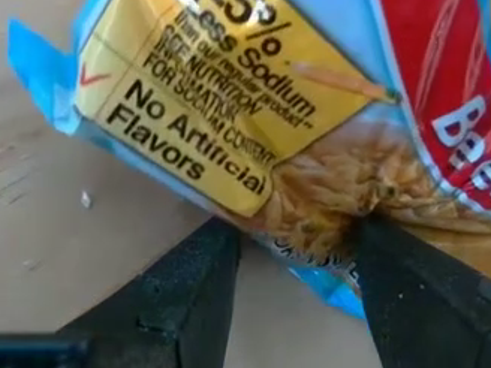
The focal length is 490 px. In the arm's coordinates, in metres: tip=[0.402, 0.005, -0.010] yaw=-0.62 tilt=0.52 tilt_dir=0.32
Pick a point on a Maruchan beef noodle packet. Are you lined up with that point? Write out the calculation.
Maruchan beef noodle packet: at (415, 48)
Spot straight below the gripper: (296, 234)
Error right in the image: about 0.004 m
Error up in the image: about 0.032 m
Image right, in the arm's axes = (cos(yaw), sin(yaw)) = (cos(-0.62), sin(-0.62)) = (0.814, -0.581)
Image up, in the arm's axes = (-sin(yaw), cos(yaw)) = (0.581, 0.814)
Move = error right * image right + error up * image up = 0.004 * (0.814, -0.581) + 0.032 * (0.581, 0.814) = (0.022, 0.024) m
Target = tip + move = (0.402, 0.005) + (0.022, 0.024) = (0.424, 0.029) m
Distance to move = sqrt(0.022^2 + 0.024^2) = 0.033 m
Lined up (within 0.02 m)? 0.033 >= 0.02, so no
